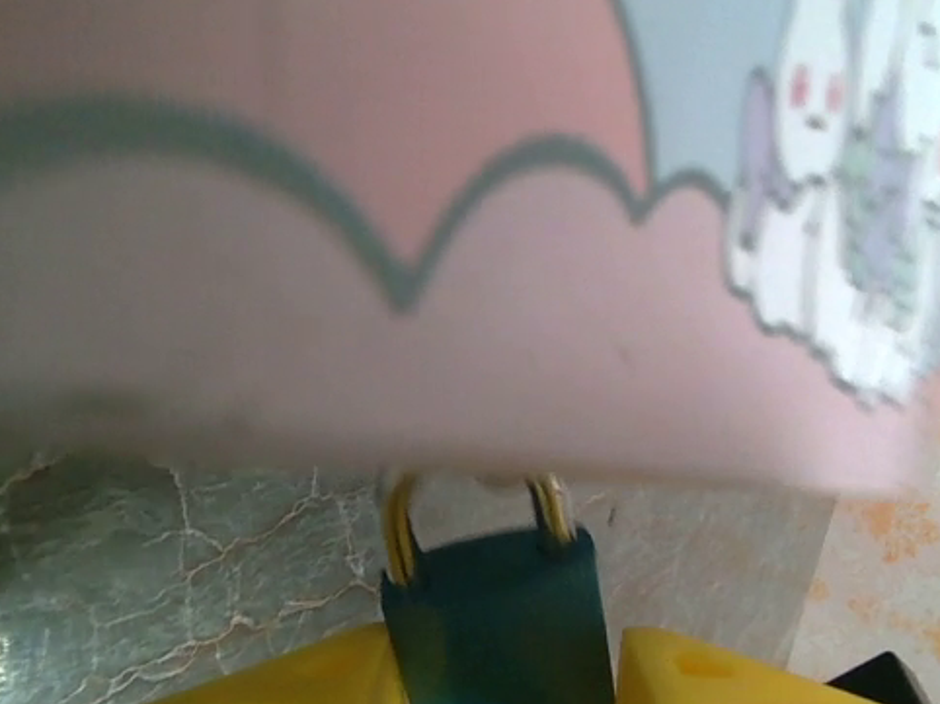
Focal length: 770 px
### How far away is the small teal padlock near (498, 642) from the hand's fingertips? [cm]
approx. 1.0 cm

